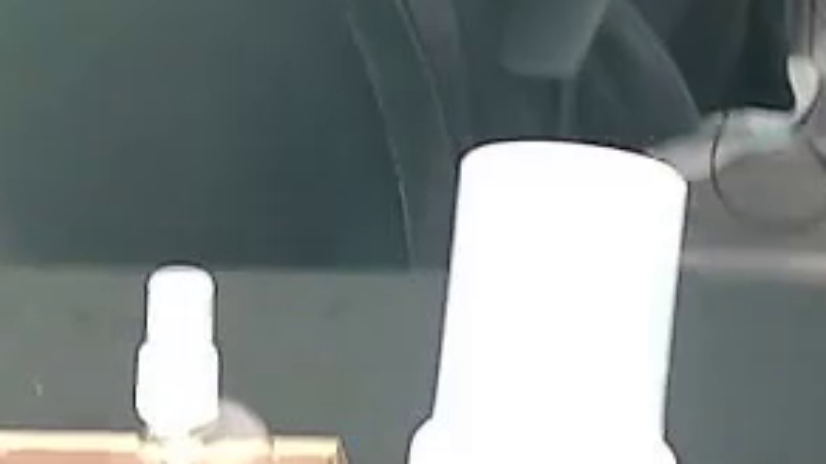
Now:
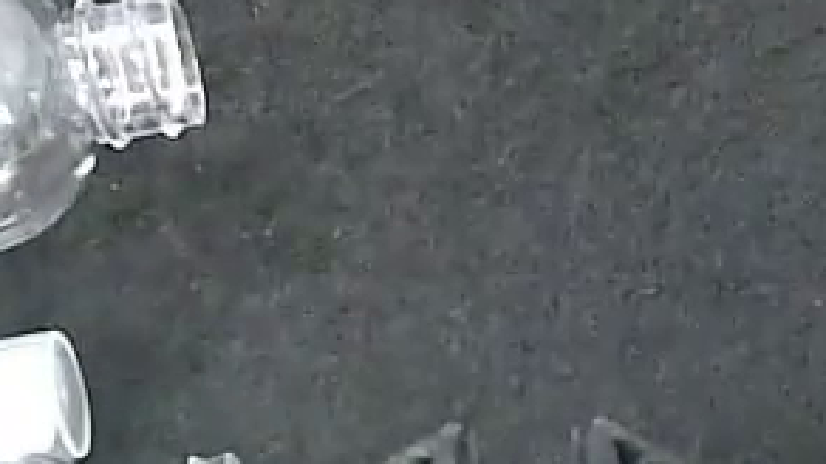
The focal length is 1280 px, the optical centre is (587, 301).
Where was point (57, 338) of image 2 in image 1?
out of view
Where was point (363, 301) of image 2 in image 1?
out of view
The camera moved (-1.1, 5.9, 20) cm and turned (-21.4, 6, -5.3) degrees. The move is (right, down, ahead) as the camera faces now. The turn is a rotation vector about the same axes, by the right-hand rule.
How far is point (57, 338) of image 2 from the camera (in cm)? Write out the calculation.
Match in image 1: out of view, so can't triangulate
Depth ≈ 17.4 cm
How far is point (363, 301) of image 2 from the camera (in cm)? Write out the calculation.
Match in image 1: out of view, so can't triangulate
Depth ≈ 18.7 cm
